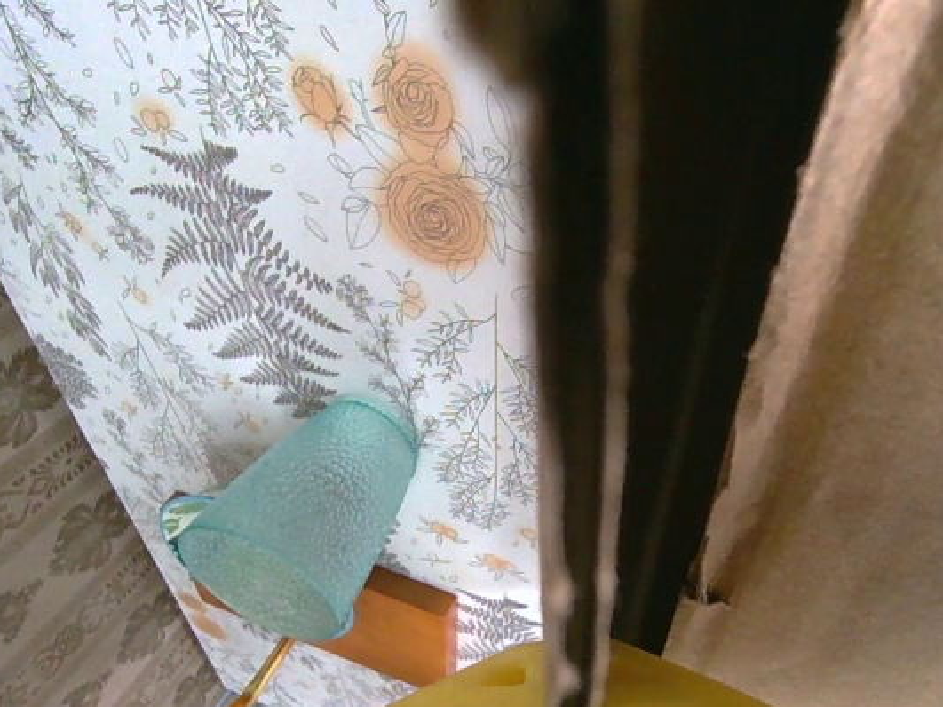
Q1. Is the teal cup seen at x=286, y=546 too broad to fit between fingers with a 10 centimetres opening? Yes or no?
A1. no

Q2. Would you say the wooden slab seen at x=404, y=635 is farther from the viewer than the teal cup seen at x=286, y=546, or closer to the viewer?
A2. farther

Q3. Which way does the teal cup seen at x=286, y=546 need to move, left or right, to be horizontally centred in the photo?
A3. right

